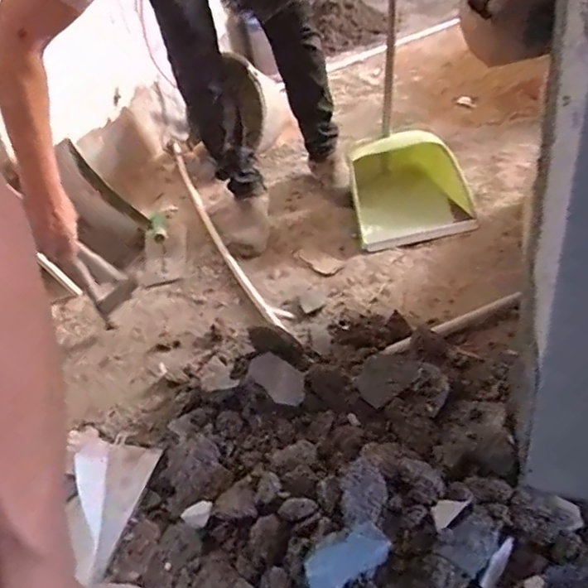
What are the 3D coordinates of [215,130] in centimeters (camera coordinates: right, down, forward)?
(-16.6, -34.8, 116.3)

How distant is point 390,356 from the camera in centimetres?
78.8

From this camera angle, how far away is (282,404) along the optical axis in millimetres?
690

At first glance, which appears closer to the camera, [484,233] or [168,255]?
[484,233]

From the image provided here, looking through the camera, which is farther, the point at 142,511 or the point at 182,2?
the point at 182,2

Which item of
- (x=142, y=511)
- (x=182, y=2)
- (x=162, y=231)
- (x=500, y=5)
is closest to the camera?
(x=500, y=5)

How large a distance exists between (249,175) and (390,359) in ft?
1.947

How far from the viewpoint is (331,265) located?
3.599ft

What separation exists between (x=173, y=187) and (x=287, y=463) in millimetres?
1069

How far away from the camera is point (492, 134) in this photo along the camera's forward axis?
151.3 centimetres

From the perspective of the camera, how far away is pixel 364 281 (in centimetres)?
103.7

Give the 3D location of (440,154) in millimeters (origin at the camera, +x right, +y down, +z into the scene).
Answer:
(320, -305, 1196)

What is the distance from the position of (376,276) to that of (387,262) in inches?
1.68

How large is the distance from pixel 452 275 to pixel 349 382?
370 millimetres

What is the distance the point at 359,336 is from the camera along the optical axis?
878 millimetres

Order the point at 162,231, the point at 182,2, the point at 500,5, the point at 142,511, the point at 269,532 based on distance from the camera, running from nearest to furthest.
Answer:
the point at 500,5
the point at 269,532
the point at 142,511
the point at 182,2
the point at 162,231

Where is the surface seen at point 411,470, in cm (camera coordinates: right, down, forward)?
(12.8, 19.3, 59.9)

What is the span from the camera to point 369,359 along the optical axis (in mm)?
782

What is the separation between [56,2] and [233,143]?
1.572ft

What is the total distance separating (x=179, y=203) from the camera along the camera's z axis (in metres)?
1.439

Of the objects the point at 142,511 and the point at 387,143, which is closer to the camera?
the point at 142,511

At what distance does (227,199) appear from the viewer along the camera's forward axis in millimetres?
1390

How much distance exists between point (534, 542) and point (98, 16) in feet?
5.360
